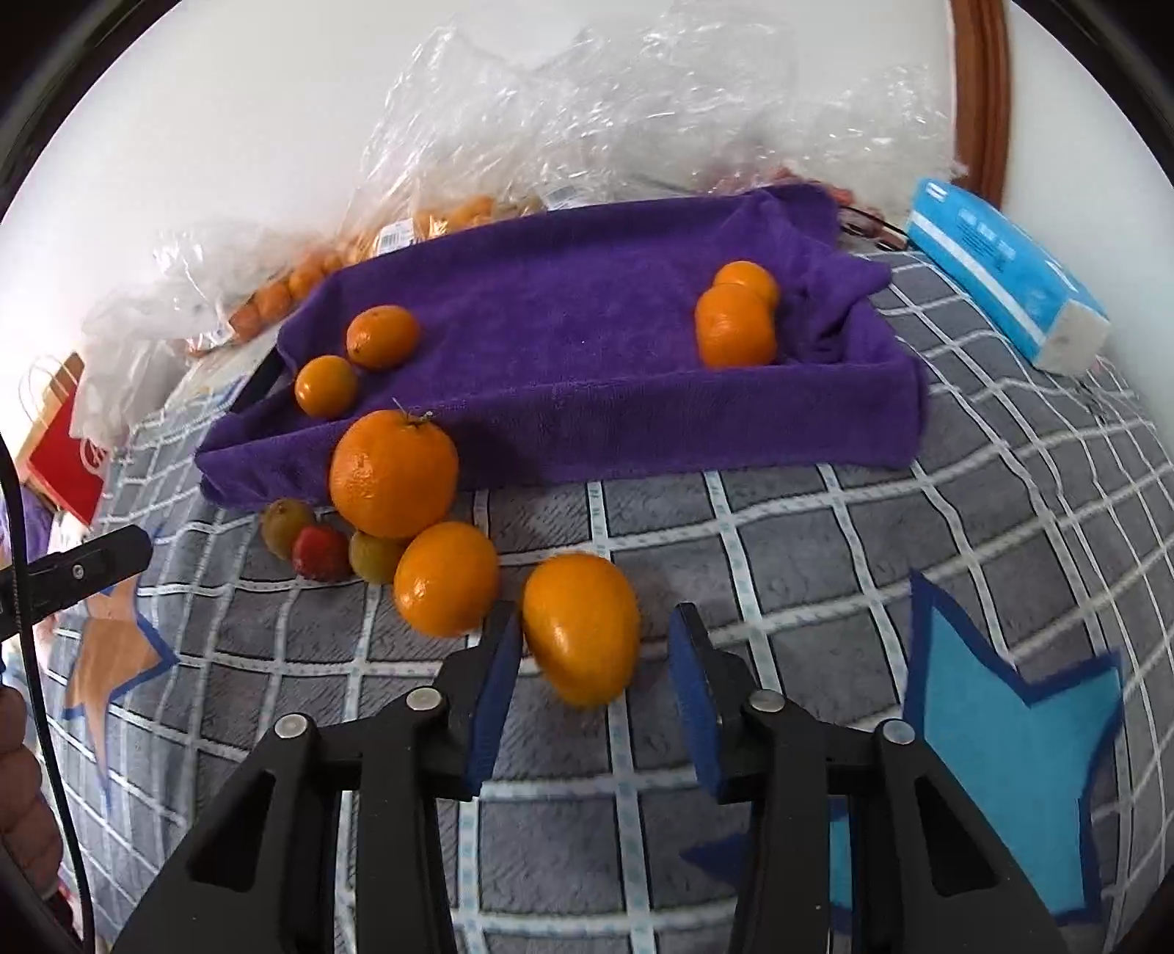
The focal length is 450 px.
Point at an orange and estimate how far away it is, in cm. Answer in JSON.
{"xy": [580, 617], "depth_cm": 10.3}
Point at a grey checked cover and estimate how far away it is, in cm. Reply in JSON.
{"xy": [552, 875], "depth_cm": 8.3}
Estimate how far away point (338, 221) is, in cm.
38.2
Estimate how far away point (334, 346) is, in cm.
26.1
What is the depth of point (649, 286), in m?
0.232
